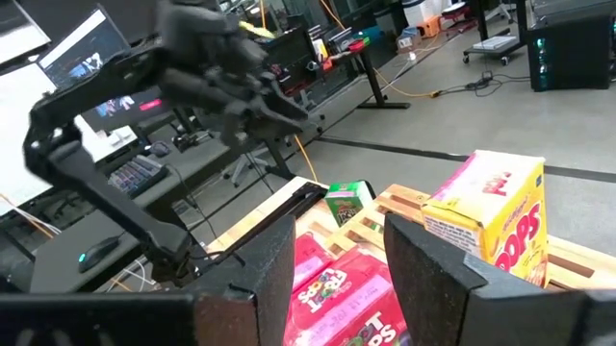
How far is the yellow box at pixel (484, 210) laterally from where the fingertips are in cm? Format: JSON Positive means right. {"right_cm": 9}
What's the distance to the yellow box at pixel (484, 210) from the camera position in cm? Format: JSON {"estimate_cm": 18}
